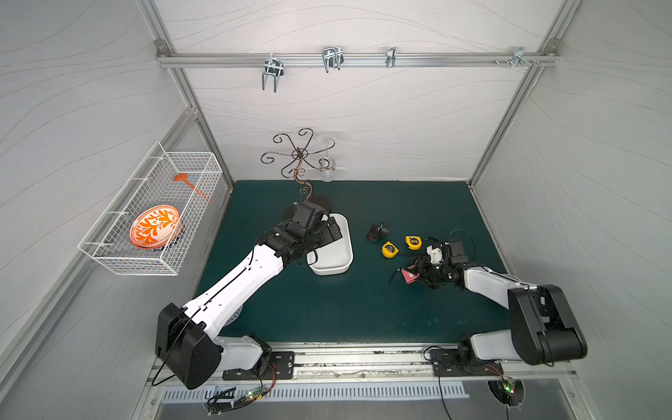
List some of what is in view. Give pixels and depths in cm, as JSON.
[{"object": "orange spatula", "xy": [182, 177], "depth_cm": 80.0}, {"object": "left cable bundle", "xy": [218, 403], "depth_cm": 68.7}, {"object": "aluminium top rail", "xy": [261, 60], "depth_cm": 79.5}, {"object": "double prong metal hook", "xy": [273, 66], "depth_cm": 79.5}, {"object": "wine glass", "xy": [328, 170], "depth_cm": 98.1}, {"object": "small metal hook", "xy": [390, 58], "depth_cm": 80.0}]
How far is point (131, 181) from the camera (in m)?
0.682
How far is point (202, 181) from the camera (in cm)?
70.7
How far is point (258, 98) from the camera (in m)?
0.944
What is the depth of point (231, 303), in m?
0.442
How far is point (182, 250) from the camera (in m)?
0.619
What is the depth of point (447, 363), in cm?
74.9
